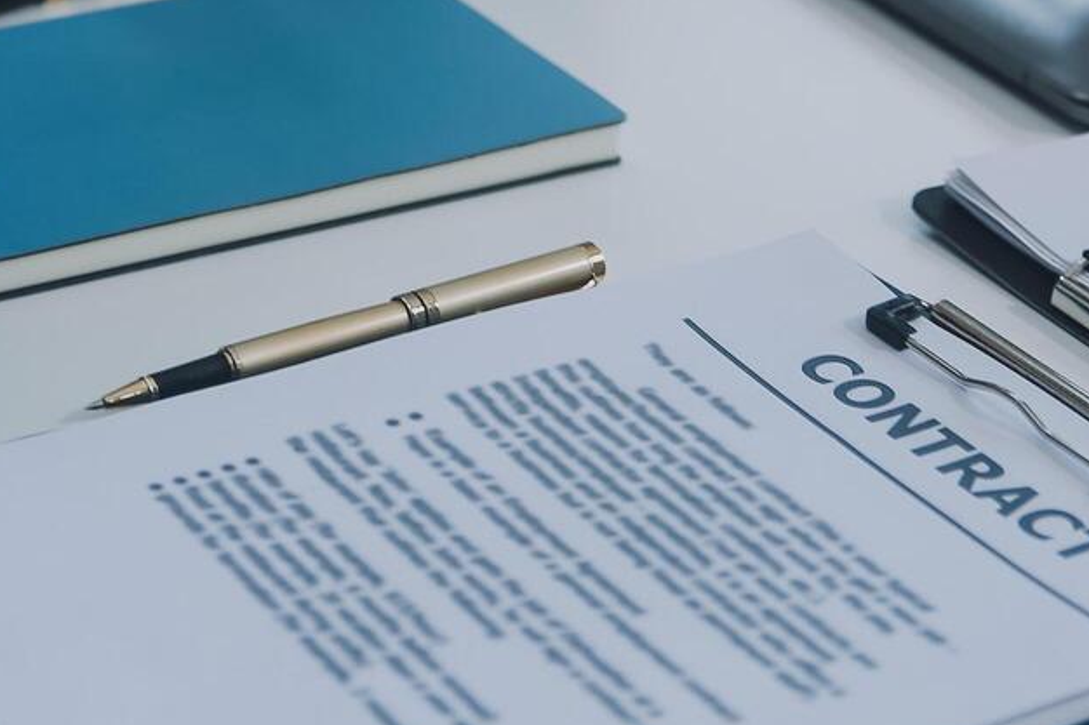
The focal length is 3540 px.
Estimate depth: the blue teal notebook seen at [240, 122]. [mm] 977 millimeters
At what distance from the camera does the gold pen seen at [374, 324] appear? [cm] 89.3 centimeters
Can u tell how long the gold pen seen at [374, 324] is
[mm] 134 millimeters
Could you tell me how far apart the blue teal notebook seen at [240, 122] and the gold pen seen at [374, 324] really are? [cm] 10.3 centimeters
